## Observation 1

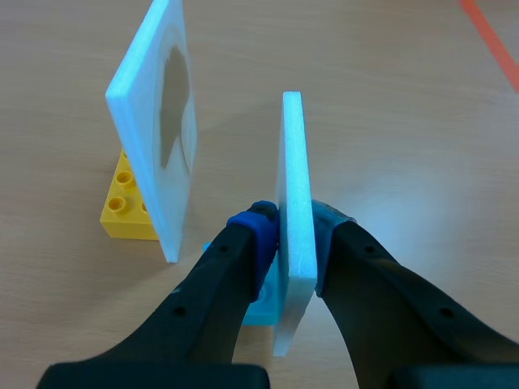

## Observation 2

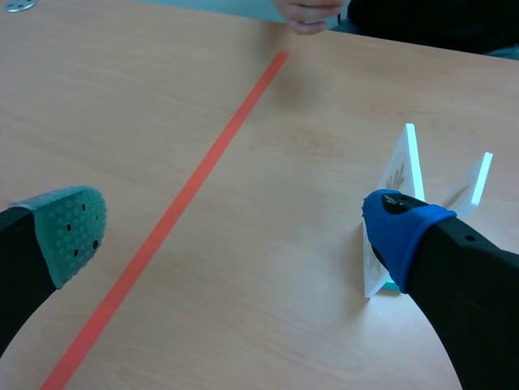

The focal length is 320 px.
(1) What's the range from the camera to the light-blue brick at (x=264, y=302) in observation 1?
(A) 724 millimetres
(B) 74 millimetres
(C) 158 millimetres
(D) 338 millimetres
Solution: (C) 158 millimetres
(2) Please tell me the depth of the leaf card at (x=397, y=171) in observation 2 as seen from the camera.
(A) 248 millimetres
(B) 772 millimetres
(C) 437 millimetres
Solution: (A) 248 millimetres
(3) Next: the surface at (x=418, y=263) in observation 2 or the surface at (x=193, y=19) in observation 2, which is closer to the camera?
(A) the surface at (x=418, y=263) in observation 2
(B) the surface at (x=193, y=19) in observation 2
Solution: (A) the surface at (x=418, y=263) in observation 2
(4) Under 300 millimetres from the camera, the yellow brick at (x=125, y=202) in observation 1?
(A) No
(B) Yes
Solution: (B) Yes
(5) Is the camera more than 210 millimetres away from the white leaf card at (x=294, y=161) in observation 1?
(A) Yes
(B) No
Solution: (B) No
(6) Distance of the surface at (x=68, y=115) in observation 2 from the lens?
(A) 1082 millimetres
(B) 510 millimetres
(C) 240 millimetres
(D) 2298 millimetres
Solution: (B) 510 millimetres
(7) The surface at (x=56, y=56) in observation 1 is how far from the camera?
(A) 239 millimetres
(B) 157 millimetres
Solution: (A) 239 millimetres
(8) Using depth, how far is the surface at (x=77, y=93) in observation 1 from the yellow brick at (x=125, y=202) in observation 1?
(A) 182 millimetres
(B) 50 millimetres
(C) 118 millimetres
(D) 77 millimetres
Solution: (C) 118 millimetres
